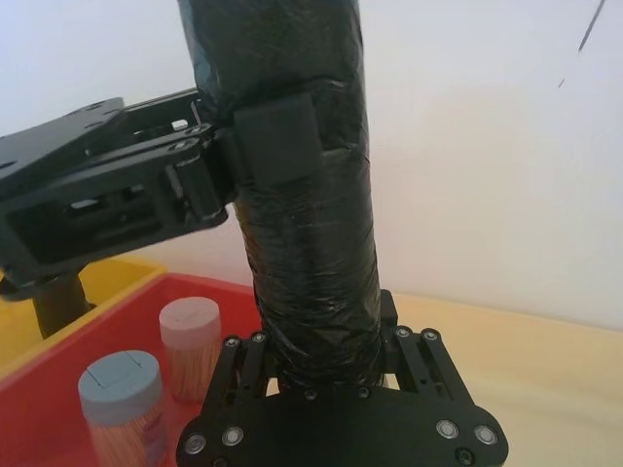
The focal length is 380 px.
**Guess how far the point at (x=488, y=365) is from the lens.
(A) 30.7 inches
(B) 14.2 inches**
(B) 14.2 inches

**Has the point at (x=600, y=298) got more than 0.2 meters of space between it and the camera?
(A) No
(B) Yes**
(B) Yes

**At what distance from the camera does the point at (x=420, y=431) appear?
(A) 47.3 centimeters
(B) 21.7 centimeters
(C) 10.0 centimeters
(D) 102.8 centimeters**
(C) 10.0 centimeters

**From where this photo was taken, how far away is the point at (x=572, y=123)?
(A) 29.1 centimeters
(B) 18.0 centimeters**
(A) 29.1 centimeters

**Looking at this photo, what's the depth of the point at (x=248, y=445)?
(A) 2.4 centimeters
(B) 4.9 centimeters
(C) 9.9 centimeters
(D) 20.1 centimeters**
(C) 9.9 centimeters

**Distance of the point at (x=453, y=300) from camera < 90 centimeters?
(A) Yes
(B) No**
(A) Yes

